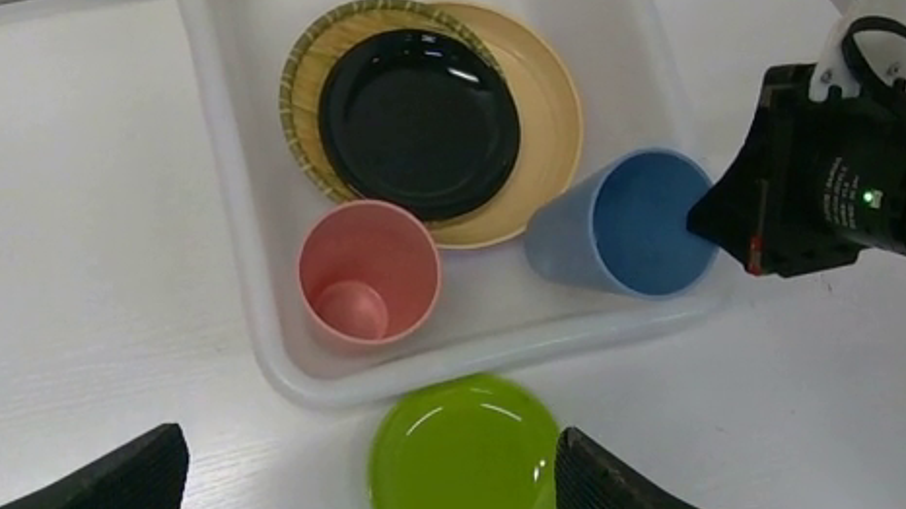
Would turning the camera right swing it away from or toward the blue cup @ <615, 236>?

Toward.

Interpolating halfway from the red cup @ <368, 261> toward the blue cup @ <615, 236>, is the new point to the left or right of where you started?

Right.

